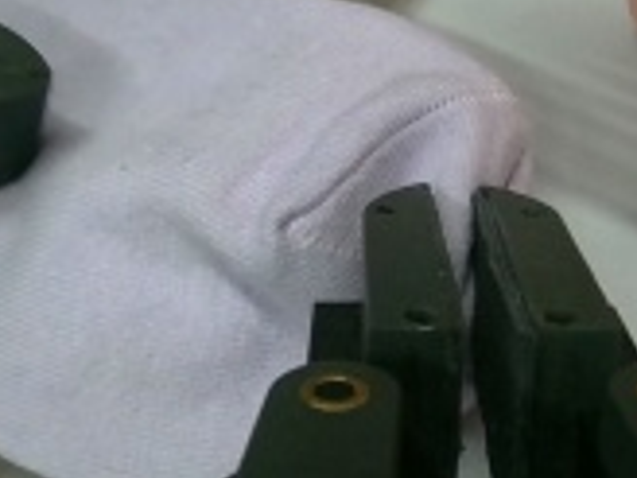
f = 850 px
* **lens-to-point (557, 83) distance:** 0.13 m
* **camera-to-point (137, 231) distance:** 0.10 m
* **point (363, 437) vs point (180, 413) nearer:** point (363, 437)
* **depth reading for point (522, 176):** 0.12 m
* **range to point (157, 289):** 0.10 m
